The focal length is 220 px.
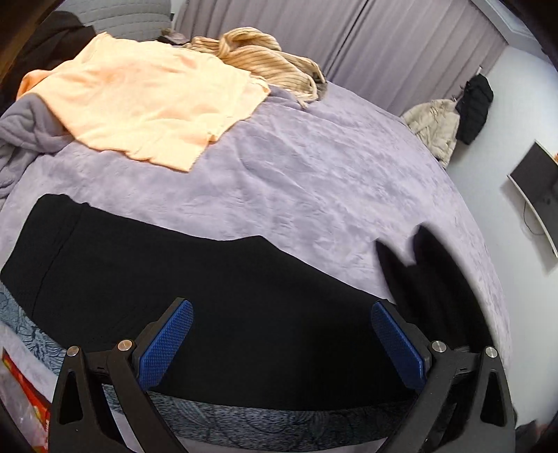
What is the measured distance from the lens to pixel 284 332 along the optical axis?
0.186 m

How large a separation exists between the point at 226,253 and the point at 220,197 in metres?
0.100

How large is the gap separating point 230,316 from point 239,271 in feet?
0.150

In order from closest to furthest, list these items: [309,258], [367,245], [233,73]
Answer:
[309,258] < [367,245] < [233,73]

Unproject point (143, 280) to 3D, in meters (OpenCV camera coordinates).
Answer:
(-0.124, 0.040, 0.164)

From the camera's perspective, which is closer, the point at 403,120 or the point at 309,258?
the point at 309,258

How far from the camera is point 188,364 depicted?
0.139 metres

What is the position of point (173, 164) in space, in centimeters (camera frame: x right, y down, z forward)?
(-16.0, -10.8, 28.2)

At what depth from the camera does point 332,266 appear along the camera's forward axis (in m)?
0.270

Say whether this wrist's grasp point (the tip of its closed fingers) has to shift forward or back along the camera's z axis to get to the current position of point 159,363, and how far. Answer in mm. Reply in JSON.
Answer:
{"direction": "back", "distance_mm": 59}

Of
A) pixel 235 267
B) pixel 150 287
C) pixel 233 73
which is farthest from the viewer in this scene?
pixel 233 73

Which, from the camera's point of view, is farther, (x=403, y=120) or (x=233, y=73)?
(x=403, y=120)

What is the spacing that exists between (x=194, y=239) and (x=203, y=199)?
81mm

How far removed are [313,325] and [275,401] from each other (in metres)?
0.084

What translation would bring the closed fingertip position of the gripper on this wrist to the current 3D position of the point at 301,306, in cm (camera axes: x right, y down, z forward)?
(2.2, 3.5, 7.6)

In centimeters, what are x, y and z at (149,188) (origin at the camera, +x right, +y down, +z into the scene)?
(-17.8, -6.5, 24.7)

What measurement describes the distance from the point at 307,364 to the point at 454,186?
3.628 ft

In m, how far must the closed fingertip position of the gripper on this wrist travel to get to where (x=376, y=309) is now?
0.059

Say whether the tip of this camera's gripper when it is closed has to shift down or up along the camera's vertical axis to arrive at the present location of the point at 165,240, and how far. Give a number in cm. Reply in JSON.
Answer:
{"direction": "up", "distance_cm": 3.1}

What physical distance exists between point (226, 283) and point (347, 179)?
331 mm

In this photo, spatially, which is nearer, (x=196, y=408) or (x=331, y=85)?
(x=196, y=408)

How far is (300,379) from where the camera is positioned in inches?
6.37

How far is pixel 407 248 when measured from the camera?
349 mm

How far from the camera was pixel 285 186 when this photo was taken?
332 mm

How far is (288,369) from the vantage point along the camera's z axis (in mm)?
166

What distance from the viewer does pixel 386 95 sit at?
141.2 centimetres

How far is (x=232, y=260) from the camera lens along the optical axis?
0.209 m
